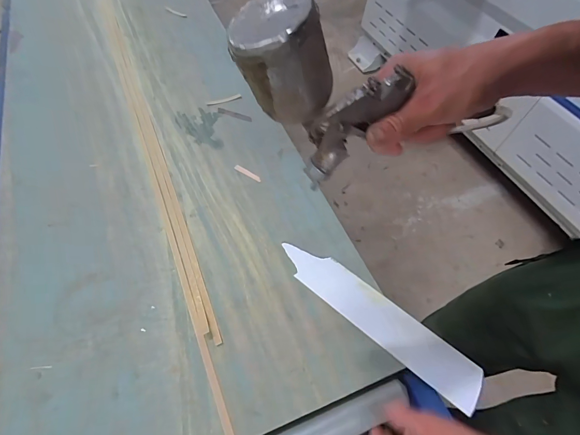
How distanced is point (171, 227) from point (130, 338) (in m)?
0.23

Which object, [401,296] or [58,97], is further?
[401,296]

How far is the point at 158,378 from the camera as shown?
51.5 centimetres

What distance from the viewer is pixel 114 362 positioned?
51.6 cm

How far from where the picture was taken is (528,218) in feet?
4.87

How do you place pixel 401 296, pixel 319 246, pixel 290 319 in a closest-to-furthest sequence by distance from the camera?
pixel 290 319
pixel 319 246
pixel 401 296

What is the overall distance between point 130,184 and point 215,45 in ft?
1.98

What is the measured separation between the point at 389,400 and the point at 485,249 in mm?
1101

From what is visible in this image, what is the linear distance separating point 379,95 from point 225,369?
459 millimetres

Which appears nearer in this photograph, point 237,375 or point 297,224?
point 237,375

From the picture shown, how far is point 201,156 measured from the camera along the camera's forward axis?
0.77m

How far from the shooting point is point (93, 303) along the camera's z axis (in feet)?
1.84

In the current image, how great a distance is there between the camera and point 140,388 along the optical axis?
19.87 inches

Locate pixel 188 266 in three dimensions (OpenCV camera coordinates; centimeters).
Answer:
(-20.0, 9.5, 62.2)

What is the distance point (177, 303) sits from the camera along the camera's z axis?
0.58 metres

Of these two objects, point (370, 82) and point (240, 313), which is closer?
point (370, 82)

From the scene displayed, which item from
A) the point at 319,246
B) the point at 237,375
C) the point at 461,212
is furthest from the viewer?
the point at 461,212

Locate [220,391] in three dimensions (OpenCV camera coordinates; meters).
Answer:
(-0.109, 0.271, 0.501)

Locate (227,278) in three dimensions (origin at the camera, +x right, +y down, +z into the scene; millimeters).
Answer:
(-122, 117, 615)

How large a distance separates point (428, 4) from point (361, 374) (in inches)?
60.60

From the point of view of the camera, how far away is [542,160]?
1.33 m

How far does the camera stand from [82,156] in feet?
2.42

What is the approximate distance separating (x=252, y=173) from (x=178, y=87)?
1.316 ft
